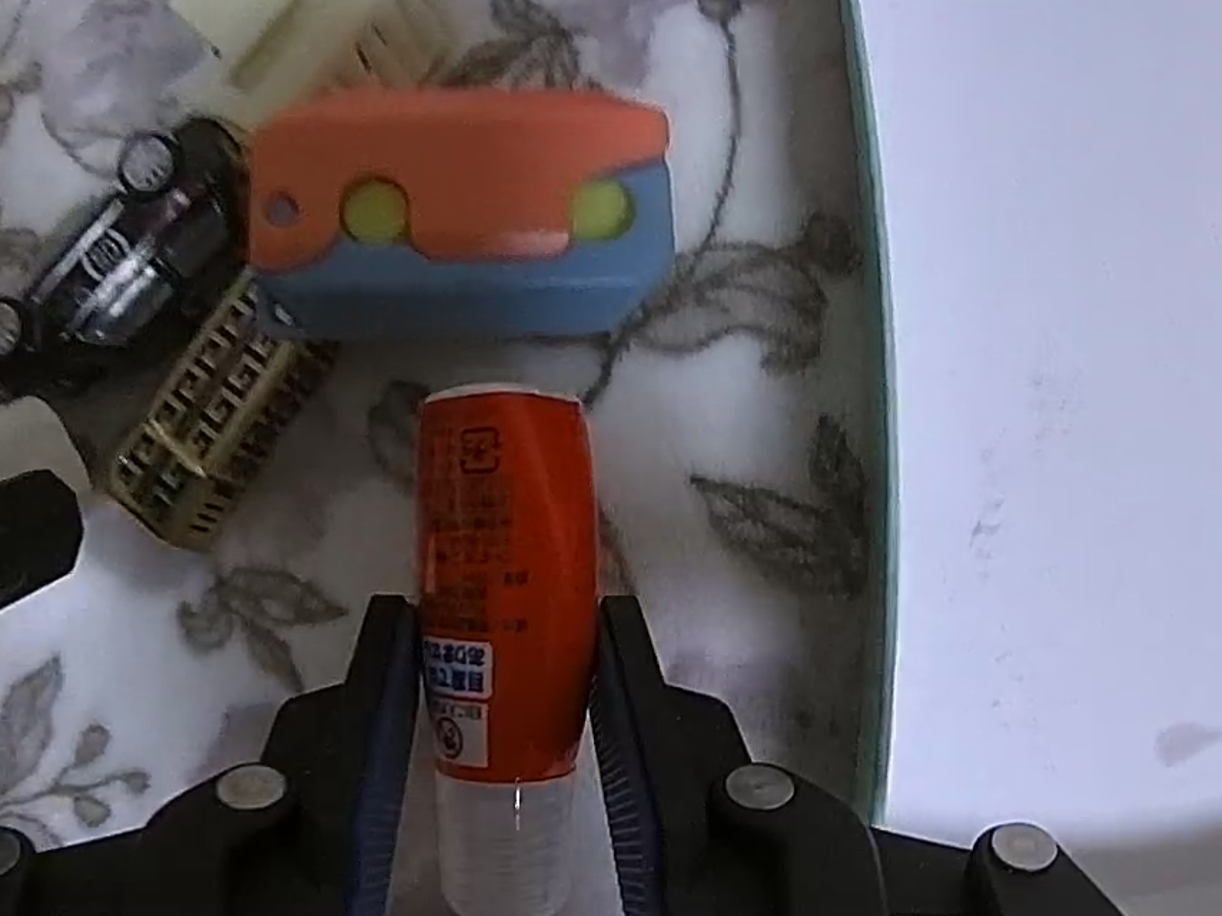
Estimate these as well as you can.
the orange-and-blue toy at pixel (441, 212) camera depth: 13.7 centimetres
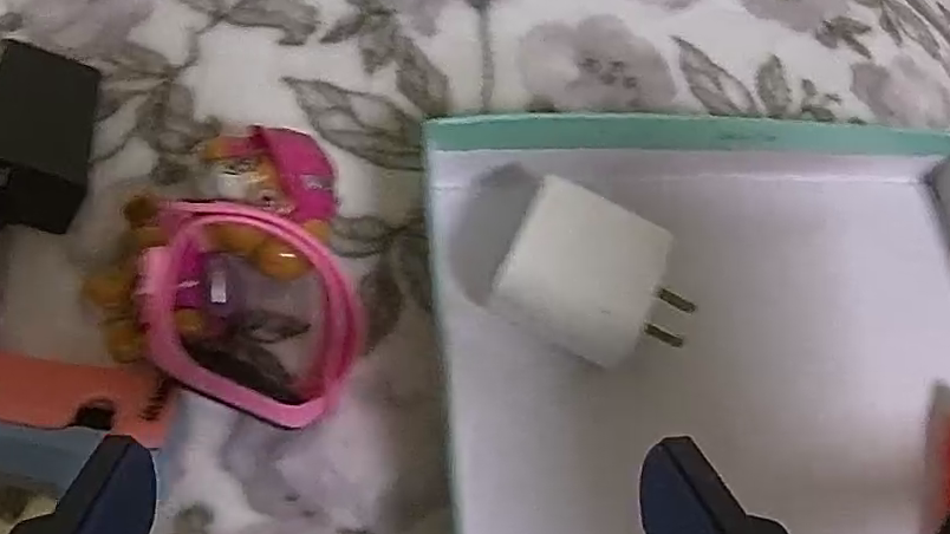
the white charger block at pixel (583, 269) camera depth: 19.2 centimetres
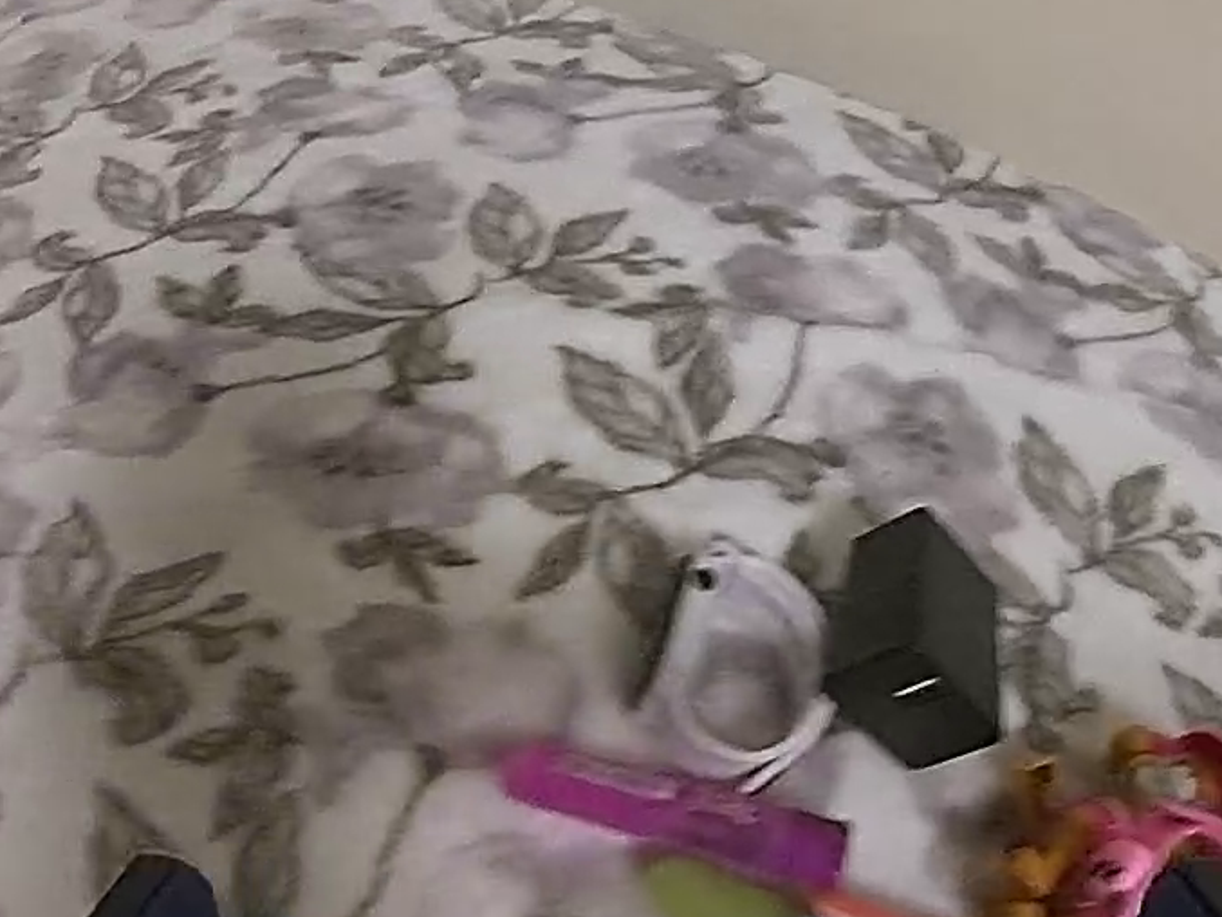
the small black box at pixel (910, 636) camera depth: 24.8 centimetres
